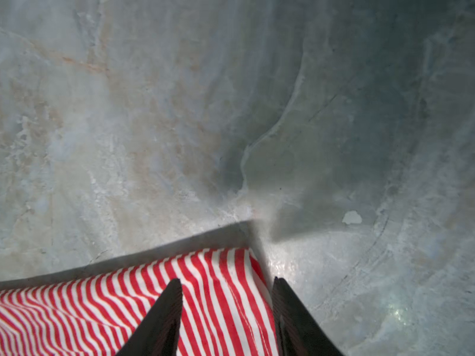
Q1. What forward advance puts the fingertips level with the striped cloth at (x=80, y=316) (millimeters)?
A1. 31 millimeters forward.

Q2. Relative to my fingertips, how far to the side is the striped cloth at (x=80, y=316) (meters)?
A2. Close to 0.110 meters to the left.

